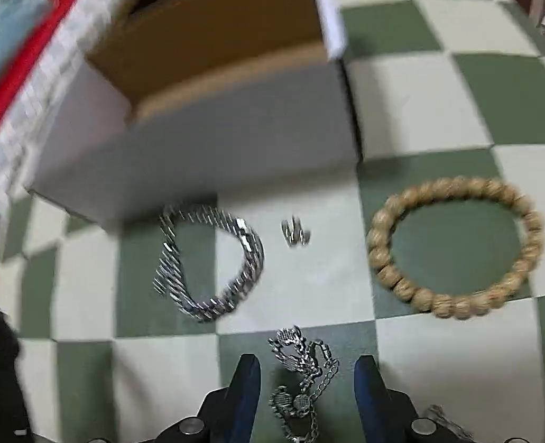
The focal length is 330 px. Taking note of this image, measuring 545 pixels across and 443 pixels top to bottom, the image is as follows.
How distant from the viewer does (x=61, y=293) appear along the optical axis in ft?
0.68

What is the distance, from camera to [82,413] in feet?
0.54

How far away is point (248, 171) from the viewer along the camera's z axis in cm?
16.5

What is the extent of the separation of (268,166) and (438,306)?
103 mm

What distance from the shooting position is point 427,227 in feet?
0.45

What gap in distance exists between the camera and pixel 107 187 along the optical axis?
0.546 ft

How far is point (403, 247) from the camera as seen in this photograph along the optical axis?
0.14 metres

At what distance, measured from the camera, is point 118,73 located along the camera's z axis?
223 mm

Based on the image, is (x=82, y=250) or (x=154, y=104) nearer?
(x=82, y=250)

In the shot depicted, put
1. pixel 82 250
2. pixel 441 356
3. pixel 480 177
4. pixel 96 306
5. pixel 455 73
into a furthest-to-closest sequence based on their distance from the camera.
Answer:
1. pixel 82 250
2. pixel 96 306
3. pixel 455 73
4. pixel 480 177
5. pixel 441 356

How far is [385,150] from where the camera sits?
15.9 cm

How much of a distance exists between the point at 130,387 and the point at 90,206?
11.2 cm

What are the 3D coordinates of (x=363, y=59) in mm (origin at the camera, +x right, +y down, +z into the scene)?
(56, -109, 190)

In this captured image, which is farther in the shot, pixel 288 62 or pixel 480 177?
pixel 288 62

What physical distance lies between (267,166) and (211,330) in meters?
0.09

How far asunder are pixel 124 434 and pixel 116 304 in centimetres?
8.0

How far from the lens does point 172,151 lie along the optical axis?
145mm

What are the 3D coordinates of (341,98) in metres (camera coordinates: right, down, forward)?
(0.025, -0.048, 0.118)

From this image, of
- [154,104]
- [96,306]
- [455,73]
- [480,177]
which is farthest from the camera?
[154,104]

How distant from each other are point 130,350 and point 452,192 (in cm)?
19.2

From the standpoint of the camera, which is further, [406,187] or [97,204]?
[97,204]

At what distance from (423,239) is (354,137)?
0.06 m

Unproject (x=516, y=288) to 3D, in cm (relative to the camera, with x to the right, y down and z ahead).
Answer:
(10.3, 2.4, 10.8)
